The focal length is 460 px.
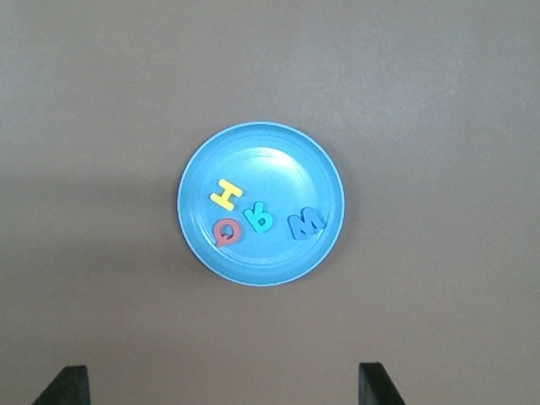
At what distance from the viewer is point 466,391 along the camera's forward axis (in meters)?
0.60

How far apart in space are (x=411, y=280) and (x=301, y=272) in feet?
0.47

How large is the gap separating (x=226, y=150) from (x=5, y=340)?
0.39 m

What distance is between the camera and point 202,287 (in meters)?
0.58

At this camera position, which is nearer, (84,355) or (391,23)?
(391,23)

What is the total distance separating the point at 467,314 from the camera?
0.58 m

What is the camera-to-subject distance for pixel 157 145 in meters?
0.56

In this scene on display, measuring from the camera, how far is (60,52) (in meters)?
0.54

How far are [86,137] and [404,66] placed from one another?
394 millimetres

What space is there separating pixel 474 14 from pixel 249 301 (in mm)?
437

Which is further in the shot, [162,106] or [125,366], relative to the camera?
[125,366]

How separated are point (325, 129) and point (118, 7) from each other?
11.26 inches

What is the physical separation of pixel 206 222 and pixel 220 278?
0.247 ft

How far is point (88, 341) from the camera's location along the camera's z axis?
59.5 centimetres

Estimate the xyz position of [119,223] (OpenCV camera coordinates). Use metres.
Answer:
(-0.190, 0.027, 0.572)

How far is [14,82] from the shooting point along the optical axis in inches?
21.60

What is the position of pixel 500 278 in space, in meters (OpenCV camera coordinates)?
(0.288, 0.095, 0.578)

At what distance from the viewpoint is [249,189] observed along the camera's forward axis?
1.840 ft

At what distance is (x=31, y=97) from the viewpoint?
1.807ft

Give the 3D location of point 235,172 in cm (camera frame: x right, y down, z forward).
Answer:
(-4.2, -3.6, 55.8)

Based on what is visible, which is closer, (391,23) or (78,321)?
(391,23)
